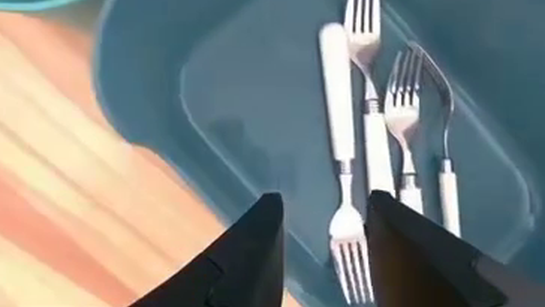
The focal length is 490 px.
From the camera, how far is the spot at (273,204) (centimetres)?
The spot at (273,204) sits about 10.0 cm away.
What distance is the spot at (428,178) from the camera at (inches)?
The spot at (428,178) sits about 12.2 in away.
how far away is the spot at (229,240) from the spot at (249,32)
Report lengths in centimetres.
roughly 23.2 cm
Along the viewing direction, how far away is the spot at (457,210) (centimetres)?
The camera is 30.5 cm from the spot at (457,210).
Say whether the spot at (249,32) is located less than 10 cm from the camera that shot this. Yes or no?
No.
